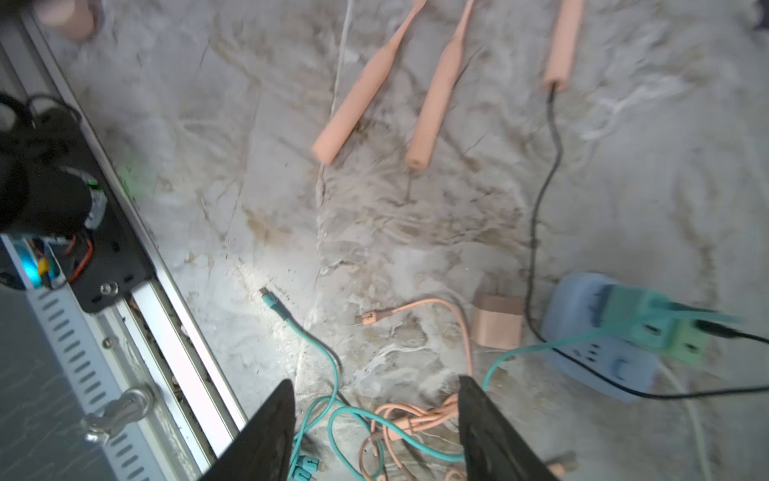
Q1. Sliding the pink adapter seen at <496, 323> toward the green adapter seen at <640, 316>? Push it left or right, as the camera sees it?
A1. right

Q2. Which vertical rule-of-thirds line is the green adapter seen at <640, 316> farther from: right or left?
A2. left

